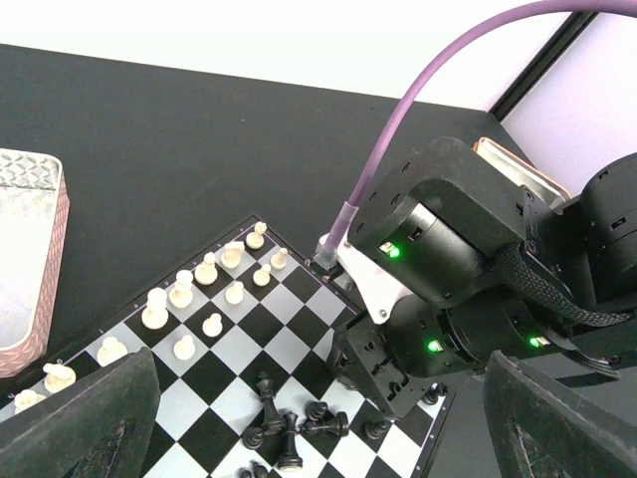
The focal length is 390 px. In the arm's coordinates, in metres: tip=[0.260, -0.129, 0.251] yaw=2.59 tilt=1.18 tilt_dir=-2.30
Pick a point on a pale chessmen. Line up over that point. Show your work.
Pale chessmen: pixel (180, 296)
Spot straight below the gripper: below the picture
Gap right in the picture ~ -0.043 m
Gap up in the picture ~ 0.136 m
Picture right, in the arm's axes = (cos(yaw), sin(yaw)) = (cos(2.59), sin(2.59)) = (-0.852, 0.524)
Picture up, in the arm's axes = (-sin(yaw), cos(yaw)) = (-0.524, -0.852)
Move = gap right * picture right + gap up * picture up = -0.043 * (-0.852, 0.524) + 0.136 * (-0.524, -0.852) = (-0.035, -0.138) m
New position = tip + move = (0.260, -0.129) + (-0.035, -0.138) = (0.225, -0.267) m
Length of the move = sqrt((-0.035)**2 + (-0.138)**2) = 0.142 m
Lined up before moving (within 0.02 m)? 0.142 >= 0.02, so no
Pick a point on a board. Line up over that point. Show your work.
Board: pixel (277, 334)
Spot straight below the gripper: below the picture
Gap right in the picture ~ 0.045 m
Gap up in the picture ~ 0.123 m
Picture right, in the arm's axes = (cos(yaw), sin(yaw)) = (cos(2.59), sin(2.59)) = (-0.852, 0.524)
Picture up, in the arm's axes = (-sin(yaw), cos(yaw)) = (-0.524, -0.852)
Move = gap right * picture right + gap up * picture up = 0.045 * (-0.852, 0.524) + 0.123 * (-0.524, -0.852) = (-0.103, -0.081) m
New position = tip + move = (0.260, -0.129) + (-0.103, -0.081) = (0.157, -0.210) m
Length of the move = sqrt((-0.103)**2 + (-0.081)**2) = 0.131 m
Lined up before moving (within 0.02 m)? 0.131 >= 0.02, so no
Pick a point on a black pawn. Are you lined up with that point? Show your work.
Black pawn: pixel (273, 425)
Spot straight below the gripper: below the picture
Gap right in the picture ~ 0.045 m
Gap up in the picture ~ 0.044 m
Picture right, in the arm's axes = (cos(yaw), sin(yaw)) = (cos(2.59), sin(2.59)) = (-0.852, 0.524)
Picture up, in the arm's axes = (-sin(yaw), cos(yaw)) = (-0.524, -0.852)
Move = gap right * picture right + gap up * picture up = 0.045 * (-0.852, 0.524) + 0.044 * (-0.524, -0.852) = (-0.061, -0.014) m
New position = tip + move = (0.260, -0.129) + (-0.061, -0.014) = (0.199, -0.143) m
Length of the move = sqrt((-0.061)**2 + (-0.014)**2) = 0.063 m
Lined up (within 0.02 m)? 0.063 >= 0.02, so no
